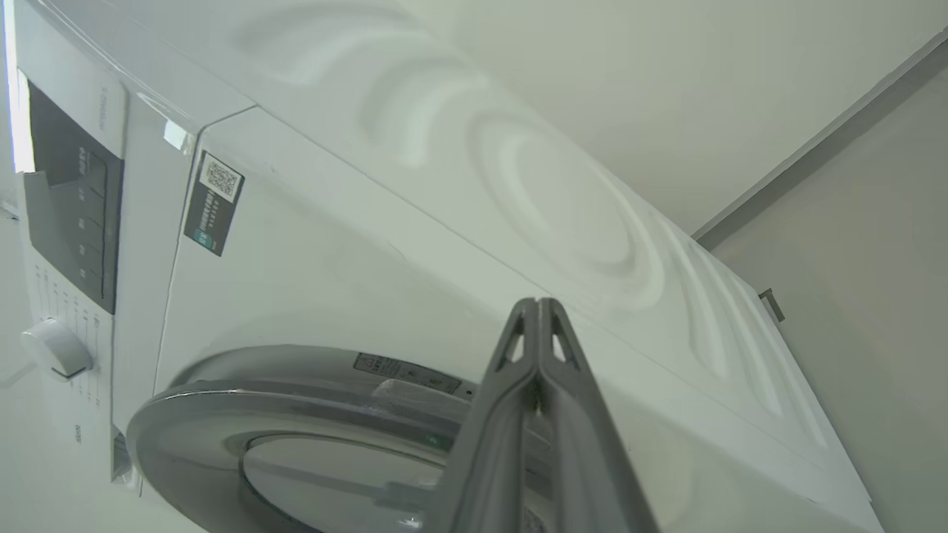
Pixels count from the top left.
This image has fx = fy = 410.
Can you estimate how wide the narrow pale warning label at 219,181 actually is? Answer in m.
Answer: 0.024 metres.
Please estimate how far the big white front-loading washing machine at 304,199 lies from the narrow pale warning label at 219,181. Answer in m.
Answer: 0.042 metres.
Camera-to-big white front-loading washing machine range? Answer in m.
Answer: 0.206 metres.
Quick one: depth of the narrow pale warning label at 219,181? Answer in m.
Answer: 0.202 metres.
